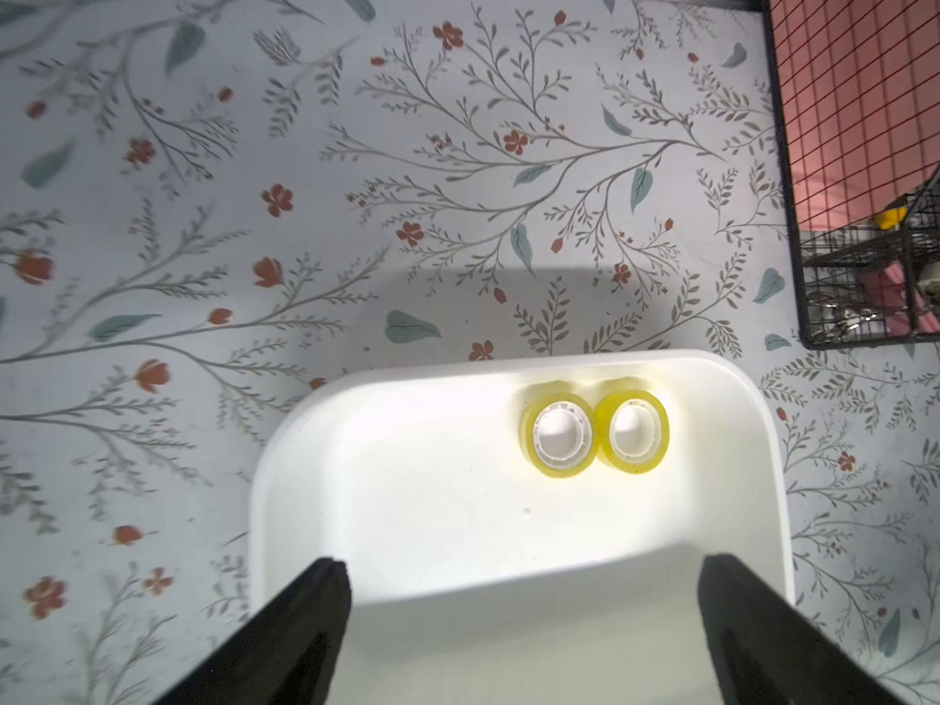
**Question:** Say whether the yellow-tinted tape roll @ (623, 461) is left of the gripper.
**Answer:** nope

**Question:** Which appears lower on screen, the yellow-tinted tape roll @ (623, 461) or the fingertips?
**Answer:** the fingertips

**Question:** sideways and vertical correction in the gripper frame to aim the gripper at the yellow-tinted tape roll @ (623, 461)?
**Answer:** right by 6.2 cm, down by 7.3 cm

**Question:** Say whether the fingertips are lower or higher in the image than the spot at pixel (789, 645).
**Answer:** higher

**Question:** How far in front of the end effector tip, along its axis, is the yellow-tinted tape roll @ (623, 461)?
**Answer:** 12.0 cm

